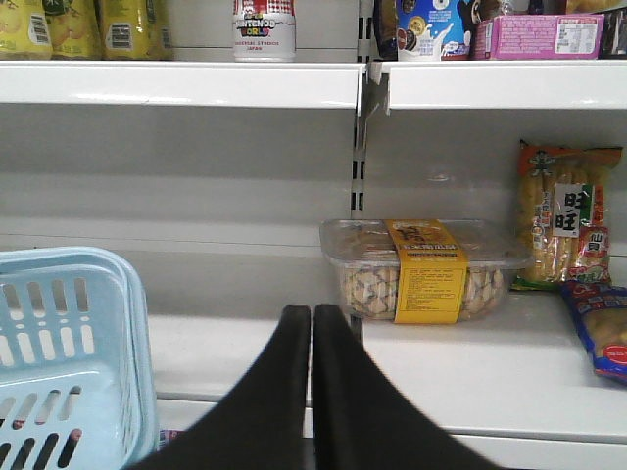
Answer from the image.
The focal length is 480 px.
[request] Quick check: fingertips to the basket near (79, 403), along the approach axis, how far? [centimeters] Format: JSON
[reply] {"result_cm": 21.0}
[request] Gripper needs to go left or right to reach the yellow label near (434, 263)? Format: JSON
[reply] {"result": "right"}
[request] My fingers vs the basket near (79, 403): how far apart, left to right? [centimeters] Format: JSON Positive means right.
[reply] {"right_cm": -18.4}
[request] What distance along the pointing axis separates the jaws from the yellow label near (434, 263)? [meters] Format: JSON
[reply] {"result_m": 0.372}
